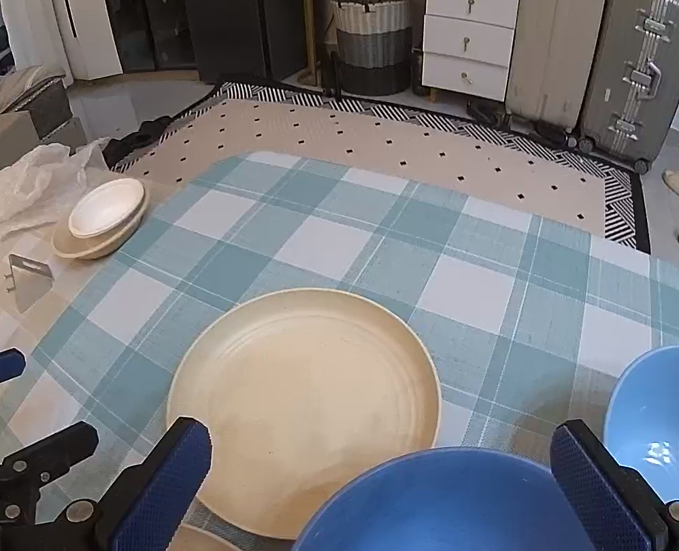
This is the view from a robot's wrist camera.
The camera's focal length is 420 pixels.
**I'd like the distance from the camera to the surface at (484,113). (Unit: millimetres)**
1739

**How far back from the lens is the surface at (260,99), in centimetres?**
205.3

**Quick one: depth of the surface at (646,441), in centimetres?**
25.5

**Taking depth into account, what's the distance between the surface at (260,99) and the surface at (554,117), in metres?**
1.455

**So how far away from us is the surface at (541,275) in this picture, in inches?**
16.5

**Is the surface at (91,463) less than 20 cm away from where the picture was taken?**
No

